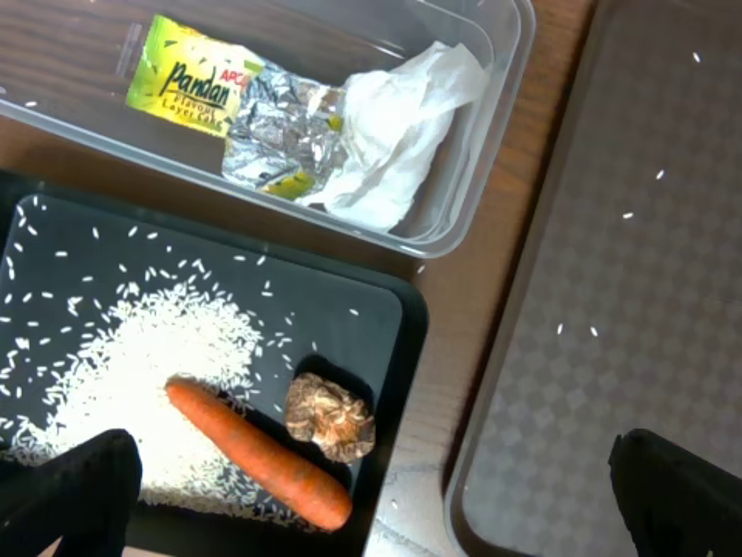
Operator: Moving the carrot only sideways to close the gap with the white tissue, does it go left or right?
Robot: Right.
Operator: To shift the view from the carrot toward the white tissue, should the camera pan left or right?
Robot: Right.
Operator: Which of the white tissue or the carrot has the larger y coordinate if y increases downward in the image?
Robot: The carrot.
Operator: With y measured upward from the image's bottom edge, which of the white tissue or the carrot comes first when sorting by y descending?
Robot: The white tissue.
